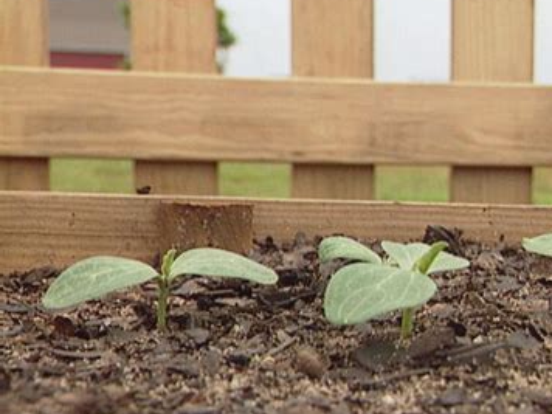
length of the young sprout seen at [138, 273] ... 94 mm
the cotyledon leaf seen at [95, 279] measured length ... 46 mm
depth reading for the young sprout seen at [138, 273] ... 597 mm
